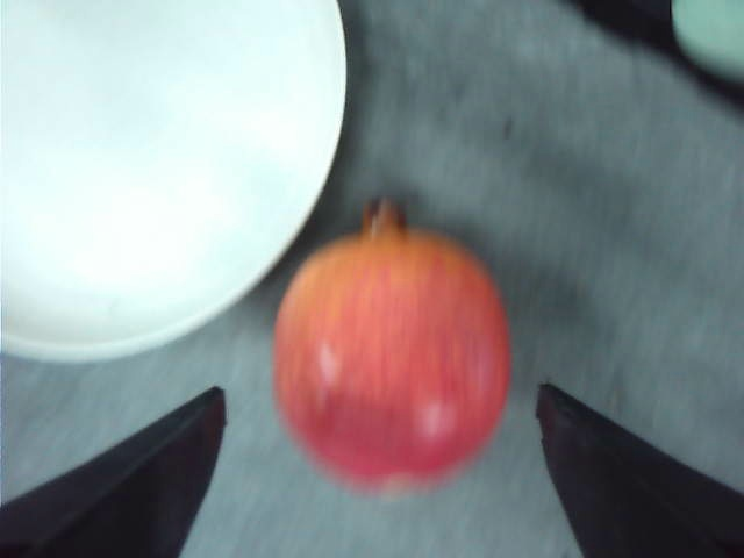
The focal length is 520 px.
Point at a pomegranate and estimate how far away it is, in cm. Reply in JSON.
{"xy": [391, 336], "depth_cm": 13.9}
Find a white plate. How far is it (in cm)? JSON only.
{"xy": [171, 127], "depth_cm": 22.2}
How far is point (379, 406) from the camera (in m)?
0.138
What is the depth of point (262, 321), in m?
0.215
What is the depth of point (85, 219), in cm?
22.2
